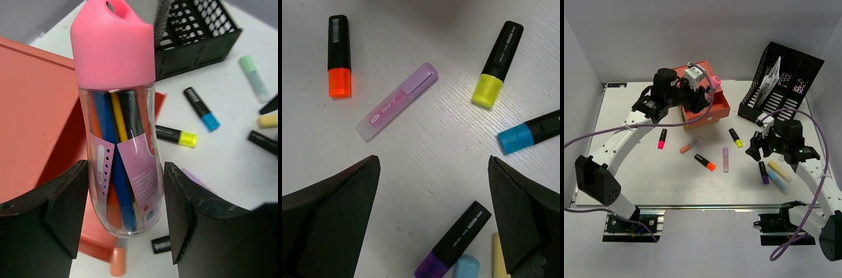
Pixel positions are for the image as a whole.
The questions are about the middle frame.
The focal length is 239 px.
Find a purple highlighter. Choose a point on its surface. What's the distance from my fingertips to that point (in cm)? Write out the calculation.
Where the fingertips would meet: at (433, 162), depth: about 14.9 cm
Purple highlighter: at (452, 241), depth: about 25.5 cm
Forward = object depth - fingertip depth = 25.5 - 14.9 = 10.6 cm
Right of the fingertips: about 1.6 cm
Down from the fingertips: about 9.7 cm
Distance = sqrt(forward^2 + right^2 + down^2) = sqrt(10.6^2 + 1.6^2 + 9.7^2) = 14.5 cm
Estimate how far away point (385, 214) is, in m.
0.279
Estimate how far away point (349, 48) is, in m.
0.300
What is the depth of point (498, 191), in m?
0.125
